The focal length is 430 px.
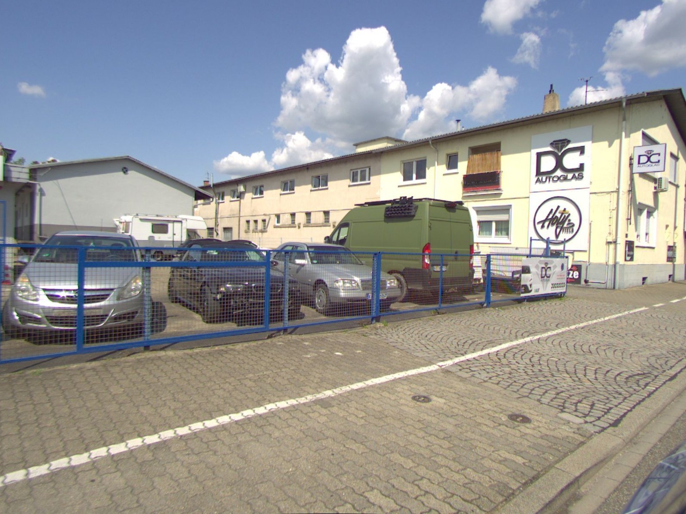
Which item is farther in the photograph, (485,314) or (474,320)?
(485,314)

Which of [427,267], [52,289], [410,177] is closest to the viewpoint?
[52,289]

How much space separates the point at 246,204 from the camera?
129 ft

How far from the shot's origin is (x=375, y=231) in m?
11.5

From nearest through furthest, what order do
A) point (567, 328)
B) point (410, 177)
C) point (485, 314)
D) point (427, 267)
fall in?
point (567, 328), point (485, 314), point (427, 267), point (410, 177)

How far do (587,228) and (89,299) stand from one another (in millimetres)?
18452

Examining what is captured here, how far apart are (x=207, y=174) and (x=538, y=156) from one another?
4696 cm

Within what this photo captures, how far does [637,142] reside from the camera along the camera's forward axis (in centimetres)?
1726

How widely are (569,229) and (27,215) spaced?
3648cm

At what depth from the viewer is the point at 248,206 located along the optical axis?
3893cm

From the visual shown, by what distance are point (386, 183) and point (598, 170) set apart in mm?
11641

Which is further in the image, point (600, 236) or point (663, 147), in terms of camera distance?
point (663, 147)

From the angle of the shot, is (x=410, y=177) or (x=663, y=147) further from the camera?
(x=410, y=177)

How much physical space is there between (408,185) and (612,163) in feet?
34.1

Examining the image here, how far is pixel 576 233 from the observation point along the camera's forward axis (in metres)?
18.3

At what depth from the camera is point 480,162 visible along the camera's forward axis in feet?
70.0

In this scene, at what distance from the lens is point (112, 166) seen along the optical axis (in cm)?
3044

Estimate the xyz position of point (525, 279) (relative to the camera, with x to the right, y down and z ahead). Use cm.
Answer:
(485, 56, 1150)

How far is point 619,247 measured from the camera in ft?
56.3

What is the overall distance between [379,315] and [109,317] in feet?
14.9

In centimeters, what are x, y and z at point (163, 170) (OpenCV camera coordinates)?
(-1395, -643, 3251)

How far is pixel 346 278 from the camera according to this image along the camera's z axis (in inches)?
327

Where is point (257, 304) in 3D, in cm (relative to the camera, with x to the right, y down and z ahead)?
(-121, 65, 596)
